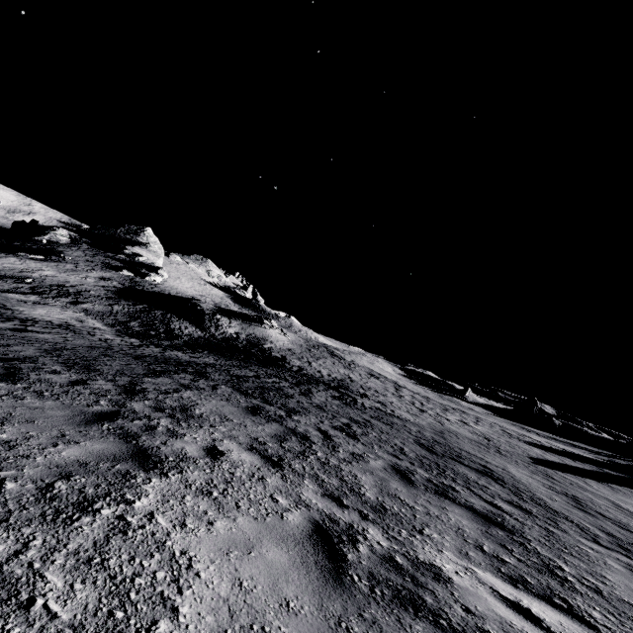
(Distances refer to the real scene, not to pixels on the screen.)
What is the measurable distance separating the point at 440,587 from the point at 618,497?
50.2 feet

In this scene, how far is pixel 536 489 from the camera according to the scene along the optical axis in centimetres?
931

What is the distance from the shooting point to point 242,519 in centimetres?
327

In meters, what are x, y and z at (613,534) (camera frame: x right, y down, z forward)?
(6.75, 4.95, 7.18)

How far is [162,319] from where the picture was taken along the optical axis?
32.4 meters

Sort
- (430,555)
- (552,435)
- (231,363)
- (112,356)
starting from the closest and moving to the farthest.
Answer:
(430,555) → (112,356) → (231,363) → (552,435)

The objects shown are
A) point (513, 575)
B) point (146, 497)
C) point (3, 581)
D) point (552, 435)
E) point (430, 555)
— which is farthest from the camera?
point (552, 435)

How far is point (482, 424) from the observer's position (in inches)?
953

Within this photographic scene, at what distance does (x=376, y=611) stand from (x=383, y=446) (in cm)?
669

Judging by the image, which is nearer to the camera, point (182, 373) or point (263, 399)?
point (263, 399)

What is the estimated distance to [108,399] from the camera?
6332 mm

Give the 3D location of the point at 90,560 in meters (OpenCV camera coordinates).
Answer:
(-1.52, 1.64, 2.13)

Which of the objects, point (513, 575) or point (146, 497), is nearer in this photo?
point (146, 497)

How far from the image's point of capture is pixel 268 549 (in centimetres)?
290

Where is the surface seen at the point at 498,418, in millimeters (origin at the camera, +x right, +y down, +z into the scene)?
(26089, 14636, 45250)

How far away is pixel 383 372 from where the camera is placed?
5053 cm

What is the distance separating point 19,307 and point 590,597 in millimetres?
27859

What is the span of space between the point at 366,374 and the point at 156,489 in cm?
3566

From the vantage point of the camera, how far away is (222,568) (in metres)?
2.46

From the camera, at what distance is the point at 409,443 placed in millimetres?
10328

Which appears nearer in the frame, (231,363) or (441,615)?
(441,615)

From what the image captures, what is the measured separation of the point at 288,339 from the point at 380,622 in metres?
42.2

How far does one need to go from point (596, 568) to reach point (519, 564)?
1749 millimetres
